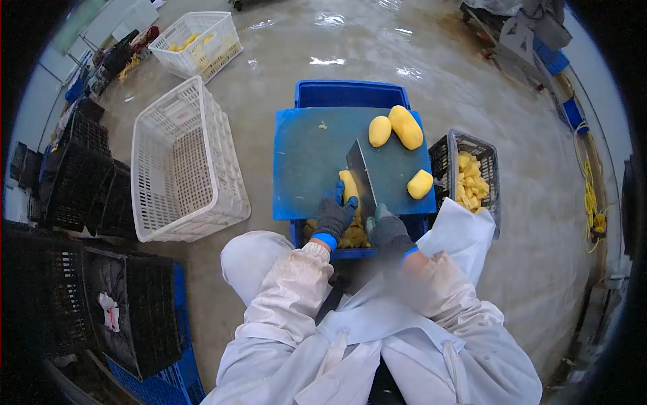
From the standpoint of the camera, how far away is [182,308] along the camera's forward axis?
67.9cm

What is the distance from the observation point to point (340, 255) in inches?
22.17

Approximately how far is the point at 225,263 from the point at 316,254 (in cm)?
20.0

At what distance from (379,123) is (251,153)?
641mm

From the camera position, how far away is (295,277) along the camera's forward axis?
34.1 cm

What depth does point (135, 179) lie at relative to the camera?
21.22 inches

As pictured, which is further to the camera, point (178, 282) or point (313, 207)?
point (178, 282)

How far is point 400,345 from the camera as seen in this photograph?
0.20 meters

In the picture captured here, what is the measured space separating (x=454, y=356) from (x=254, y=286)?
37.3 cm

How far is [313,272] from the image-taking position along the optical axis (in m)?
0.35

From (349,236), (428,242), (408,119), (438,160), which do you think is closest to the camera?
(428,242)

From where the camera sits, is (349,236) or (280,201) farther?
(349,236)

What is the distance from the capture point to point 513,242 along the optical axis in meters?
0.77

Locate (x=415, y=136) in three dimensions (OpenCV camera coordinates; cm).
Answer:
(26.2, -20.0, 52.3)

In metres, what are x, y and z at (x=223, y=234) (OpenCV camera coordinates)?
(-0.417, 0.115, 0.794)

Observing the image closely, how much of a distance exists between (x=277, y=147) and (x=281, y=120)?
0.09 metres

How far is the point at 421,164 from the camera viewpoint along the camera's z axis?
549mm

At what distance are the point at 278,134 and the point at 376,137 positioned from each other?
0.906 ft

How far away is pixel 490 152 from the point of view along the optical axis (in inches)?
26.42

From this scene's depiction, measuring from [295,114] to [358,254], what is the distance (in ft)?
1.45

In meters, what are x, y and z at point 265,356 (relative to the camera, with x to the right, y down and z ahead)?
(-0.074, 0.189, 0.206)

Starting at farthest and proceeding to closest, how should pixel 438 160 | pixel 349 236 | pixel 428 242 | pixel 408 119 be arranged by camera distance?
pixel 438 160, pixel 349 236, pixel 408 119, pixel 428 242
